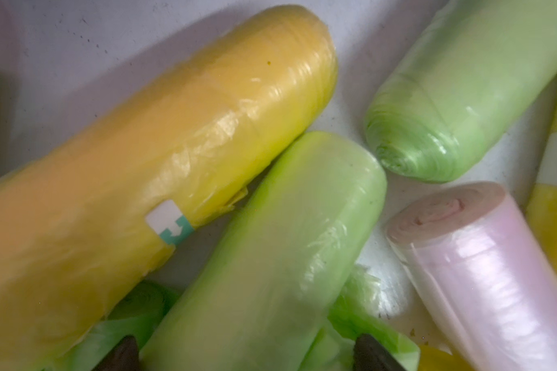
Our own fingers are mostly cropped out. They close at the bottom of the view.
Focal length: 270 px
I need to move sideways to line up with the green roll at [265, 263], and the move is 0.7 cm right.
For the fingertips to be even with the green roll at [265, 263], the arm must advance 1.3 cm.
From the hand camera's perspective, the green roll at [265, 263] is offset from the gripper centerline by 2.6 cm up.
